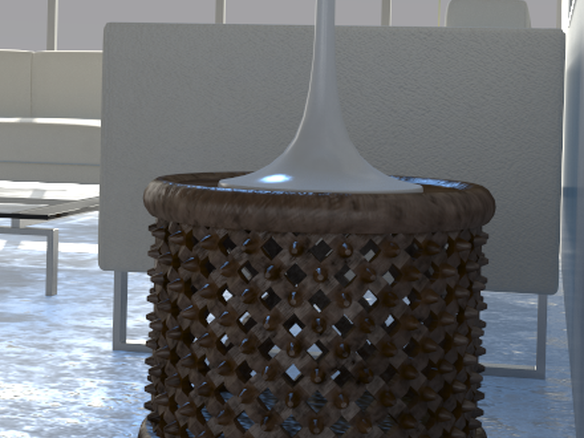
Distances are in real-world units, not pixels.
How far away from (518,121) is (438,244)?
0.62 metres

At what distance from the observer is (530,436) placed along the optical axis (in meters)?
1.66

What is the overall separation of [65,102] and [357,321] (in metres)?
3.71

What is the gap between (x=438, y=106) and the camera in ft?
6.40

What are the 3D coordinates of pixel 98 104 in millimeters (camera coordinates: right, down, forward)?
(-791, -472, 4827)

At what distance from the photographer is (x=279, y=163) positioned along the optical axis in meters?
1.49

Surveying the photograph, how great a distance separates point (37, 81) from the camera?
4878mm

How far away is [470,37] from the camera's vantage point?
1.93 m

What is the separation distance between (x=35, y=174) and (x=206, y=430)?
3026 mm

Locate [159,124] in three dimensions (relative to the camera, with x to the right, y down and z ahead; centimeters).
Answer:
(-23, -17, 206)

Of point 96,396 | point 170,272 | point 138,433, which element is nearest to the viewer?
point 170,272

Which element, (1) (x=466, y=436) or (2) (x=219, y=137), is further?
(2) (x=219, y=137)

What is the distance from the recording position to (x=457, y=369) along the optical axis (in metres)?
1.44

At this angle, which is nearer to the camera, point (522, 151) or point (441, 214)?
point (441, 214)

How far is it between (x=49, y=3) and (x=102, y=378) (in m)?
5.30

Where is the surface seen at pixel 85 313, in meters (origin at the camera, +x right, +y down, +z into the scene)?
(-0.44, 0.20, 2.53)

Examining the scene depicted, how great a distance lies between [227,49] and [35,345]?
66 cm

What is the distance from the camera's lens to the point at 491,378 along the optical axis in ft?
6.58

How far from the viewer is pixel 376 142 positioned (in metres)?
1.98

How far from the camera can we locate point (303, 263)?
133 cm

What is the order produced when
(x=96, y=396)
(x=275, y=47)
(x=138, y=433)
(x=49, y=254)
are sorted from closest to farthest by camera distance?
(x=138, y=433), (x=96, y=396), (x=275, y=47), (x=49, y=254)

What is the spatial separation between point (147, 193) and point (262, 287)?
0.21 metres
